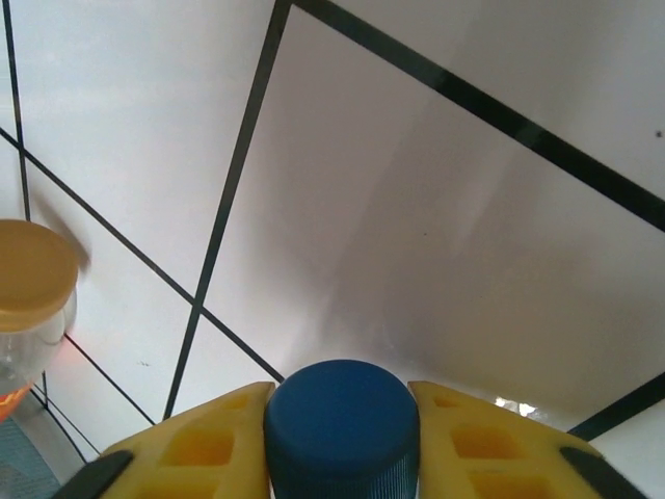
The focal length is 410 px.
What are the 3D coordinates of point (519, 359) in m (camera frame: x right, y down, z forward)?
(0.039, 0.022, 0.086)

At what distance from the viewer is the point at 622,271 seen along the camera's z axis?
2.74 inches

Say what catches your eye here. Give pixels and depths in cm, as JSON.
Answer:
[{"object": "orange cap", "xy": [31, 276], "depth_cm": 14.7}]

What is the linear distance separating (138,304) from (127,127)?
7.1 cm

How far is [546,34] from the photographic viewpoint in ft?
0.204

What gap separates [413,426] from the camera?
0.242 ft

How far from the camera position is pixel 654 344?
0.071m

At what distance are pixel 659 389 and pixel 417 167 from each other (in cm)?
6.0

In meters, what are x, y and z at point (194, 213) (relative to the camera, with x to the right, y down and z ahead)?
(-0.041, -0.012, 0.122)

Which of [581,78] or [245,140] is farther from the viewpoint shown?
[245,140]

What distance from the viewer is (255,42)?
0.291 feet

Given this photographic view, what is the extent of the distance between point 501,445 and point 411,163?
2.11 inches

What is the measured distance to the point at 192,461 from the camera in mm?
70

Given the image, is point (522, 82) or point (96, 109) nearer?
point (522, 82)

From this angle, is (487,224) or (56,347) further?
(56,347)

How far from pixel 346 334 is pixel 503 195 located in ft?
0.178

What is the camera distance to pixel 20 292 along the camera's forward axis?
0.470 ft

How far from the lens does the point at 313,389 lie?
0.082 meters
